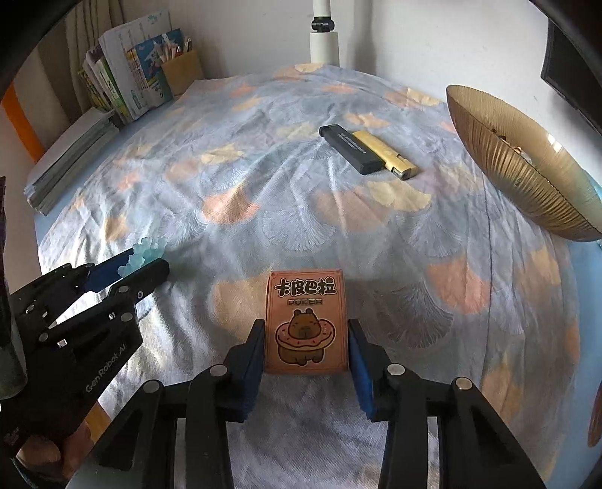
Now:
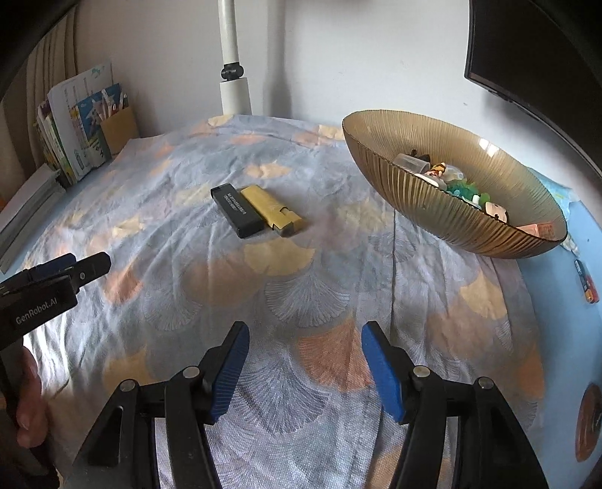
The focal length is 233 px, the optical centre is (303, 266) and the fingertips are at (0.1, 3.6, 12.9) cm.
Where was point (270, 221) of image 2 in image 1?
[389, 164]
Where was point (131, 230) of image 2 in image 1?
[227, 157]
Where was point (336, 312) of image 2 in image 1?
[453, 248]
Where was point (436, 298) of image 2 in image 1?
[516, 254]
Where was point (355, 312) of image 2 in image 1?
[466, 252]
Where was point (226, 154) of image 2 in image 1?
[323, 99]
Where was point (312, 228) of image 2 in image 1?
[423, 177]
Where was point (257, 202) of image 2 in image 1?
[372, 145]
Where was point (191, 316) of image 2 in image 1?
[325, 237]
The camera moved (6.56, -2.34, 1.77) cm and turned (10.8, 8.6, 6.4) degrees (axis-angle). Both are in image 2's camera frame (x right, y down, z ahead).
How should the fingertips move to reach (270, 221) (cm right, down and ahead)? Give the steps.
In image 1: (389, 164)
Lens distortion: too large to triangulate
Depth ~ 18.6 cm
Right of the camera = (x - centre x) * depth / focal length = (270 - 303) * 18.6 / 233 = -2.6 cm
Down from the camera = (y - centre y) * depth / focal length = (221 - 266) * 18.6 / 233 = -3.6 cm
Offset = (right, down, depth) - fingertips = (-2.6, -3.6, 18.6) - (0.1, 3.6, 12.9) = (-2.7, -7.2, 5.7) cm
Would closing now pinch that exact spot? no
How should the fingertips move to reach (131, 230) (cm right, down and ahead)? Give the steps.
In image 1: (227, 157)
Lens distortion: too large to triangulate
Depth ~ 20.1 cm
Right of the camera ~ -18.9 cm
Down from the camera ~ -3.9 cm
Offset = (right, down, depth) - fingertips = (-18.9, -3.9, 20.1) - (0.1, 3.6, 12.9) = (-19.0, -7.5, 7.2) cm
Would closing now pinch that exact spot? no
